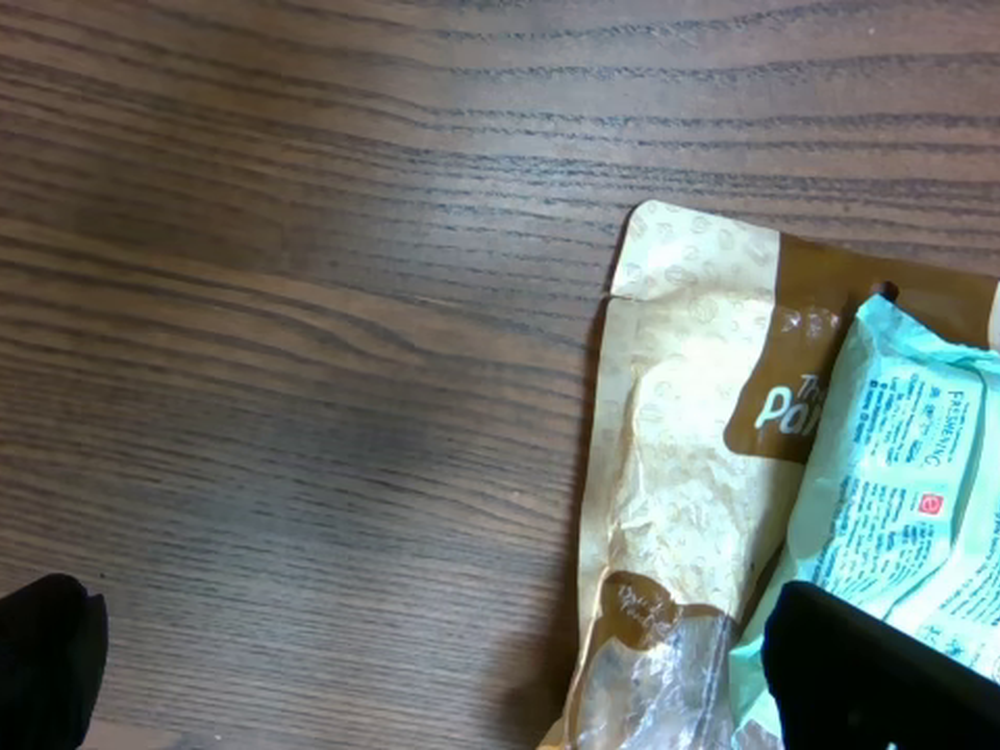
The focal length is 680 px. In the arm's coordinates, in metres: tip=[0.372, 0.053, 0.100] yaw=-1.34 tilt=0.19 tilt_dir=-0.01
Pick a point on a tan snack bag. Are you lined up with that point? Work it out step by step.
Tan snack bag: pixel (736, 301)
Spot straight below the gripper: (396, 394)
Offset right in the image ~ 0.094 m
Offset up in the image ~ 0.029 m
Image right, in the arm's axes = (cos(yaw), sin(yaw)) = (cos(-1.34), sin(-1.34)) = (0.229, -0.973)
Image up, in the arm's axes = (-sin(yaw), cos(yaw)) = (0.973, 0.229)
Move = offset right * image right + offset up * image up = 0.094 * (0.229, -0.973) + 0.029 * (0.973, 0.229) = (0.050, -0.085) m
Target = tip + move = (0.372, 0.053) + (0.050, -0.085) = (0.422, -0.032) m
Length of the move = sqrt(0.050**2 + (-0.085)**2) = 0.099 m
Lined up (within 0.02 m)? 0.099 >= 0.02, so no
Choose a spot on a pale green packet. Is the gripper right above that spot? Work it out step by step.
Pale green packet: pixel (936, 519)
Spot straight below the gripper: (396, 394)
Offset right in the image ~ 0.141 m
Offset up in the image ~ -0.023 m
Image right, in the arm's axes = (cos(yaw), sin(yaw)) = (cos(-1.34), sin(-1.34)) = (0.229, -0.973)
Image up, in the arm's axes = (-sin(yaw), cos(yaw)) = (0.973, 0.229)
Move = offset right * image right + offset up * image up = 0.141 * (0.229, -0.973) + (-0.023) * (0.973, 0.229) = (0.010, -0.142) m
Target = tip + move = (0.372, 0.053) + (0.010, -0.142) = (0.382, -0.089) m
Length of the move = sqrt(0.010**2 + (-0.142)**2) = 0.142 m
Lined up (within 0.02 m)? 0.142 >= 0.02, so no
